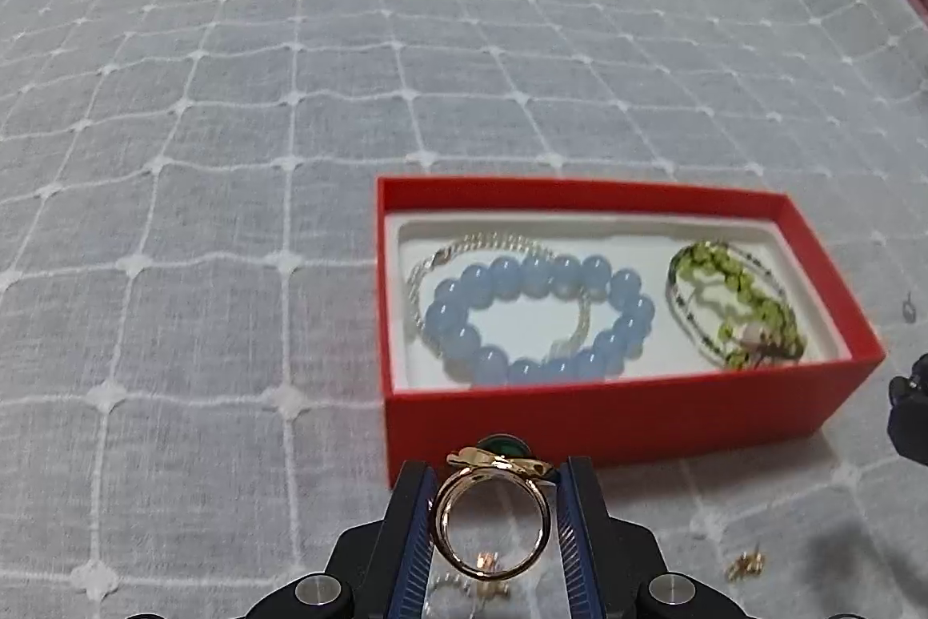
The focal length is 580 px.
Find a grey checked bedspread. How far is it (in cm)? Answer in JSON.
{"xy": [144, 85], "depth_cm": 30.1}
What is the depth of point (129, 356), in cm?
19.1
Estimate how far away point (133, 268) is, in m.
0.216
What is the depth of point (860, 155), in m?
0.388
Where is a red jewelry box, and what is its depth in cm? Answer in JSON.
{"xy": [629, 418], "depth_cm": 17.5}
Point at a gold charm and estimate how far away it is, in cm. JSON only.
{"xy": [749, 562], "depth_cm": 18.2}
